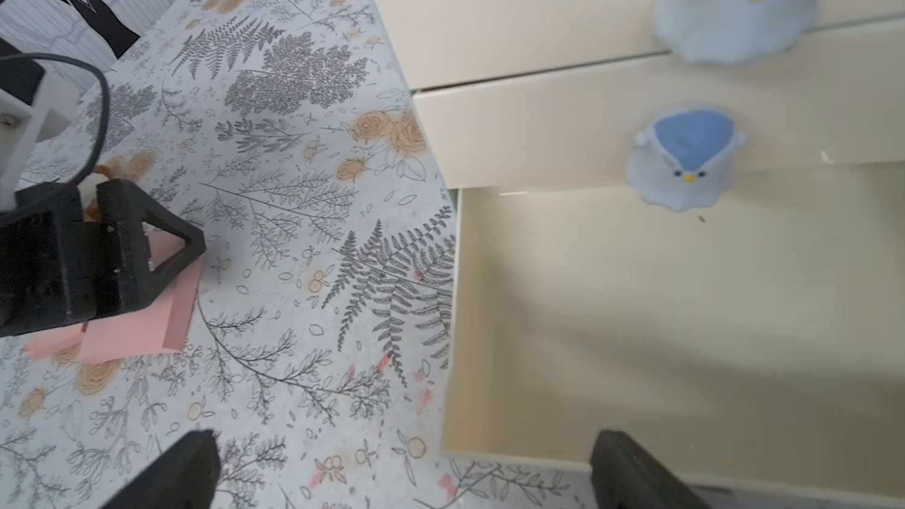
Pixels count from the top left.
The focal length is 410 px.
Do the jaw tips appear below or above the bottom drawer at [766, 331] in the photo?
below
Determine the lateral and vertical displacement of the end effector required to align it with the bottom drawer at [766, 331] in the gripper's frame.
0.146m to the right, 0.023m down
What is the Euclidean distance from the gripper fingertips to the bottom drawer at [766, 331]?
0.163m
